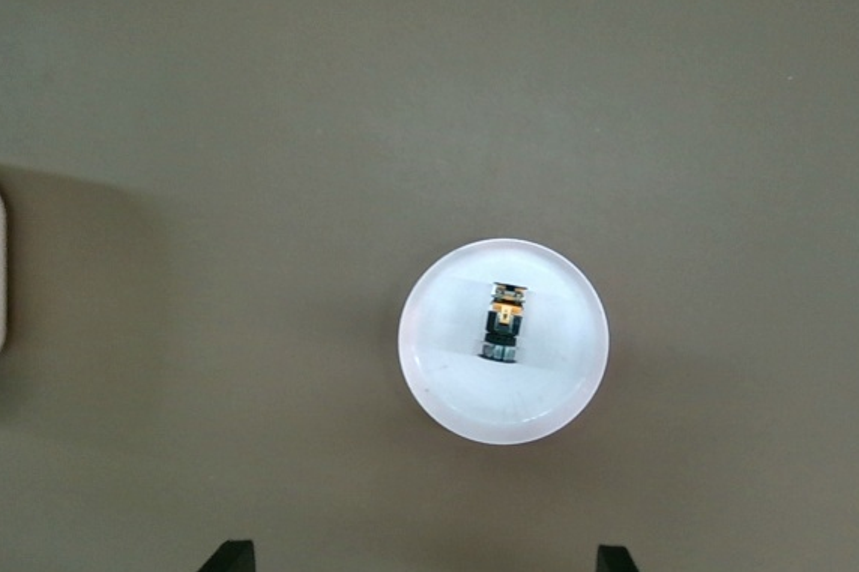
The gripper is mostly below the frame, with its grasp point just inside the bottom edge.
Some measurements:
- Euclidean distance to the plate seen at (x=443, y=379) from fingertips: 0.376 metres
